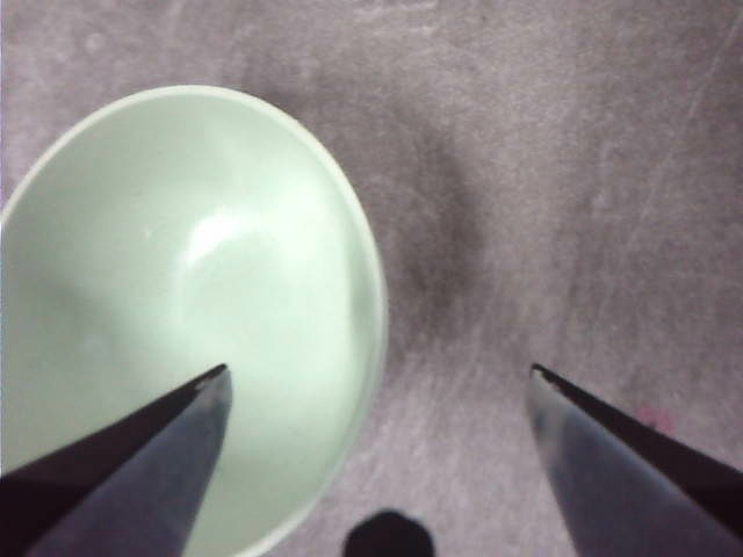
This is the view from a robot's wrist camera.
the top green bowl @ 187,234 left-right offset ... left 7.4 cm
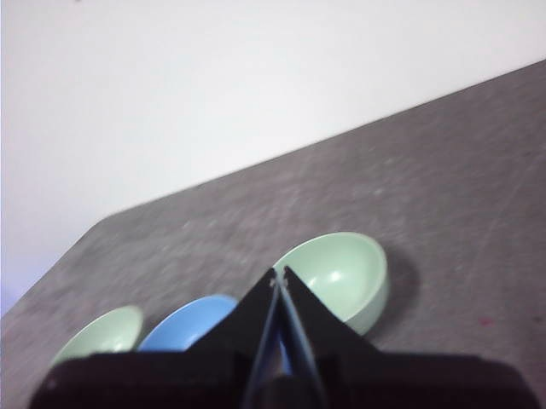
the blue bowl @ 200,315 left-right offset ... left 9.2 cm
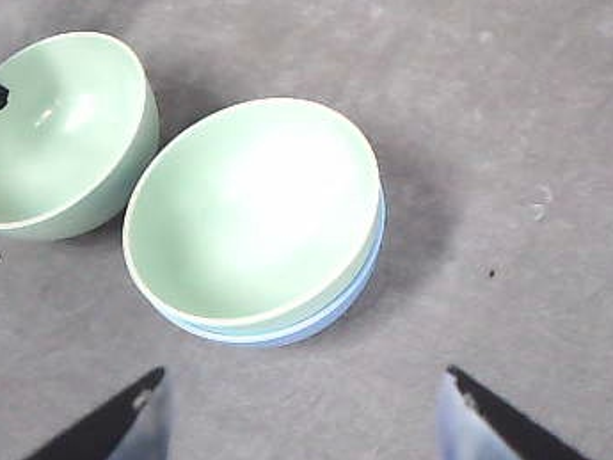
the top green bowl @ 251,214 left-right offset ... left 3.2 cm
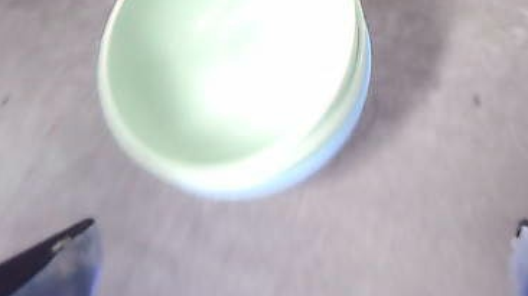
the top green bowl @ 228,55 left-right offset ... left 4.7 cm
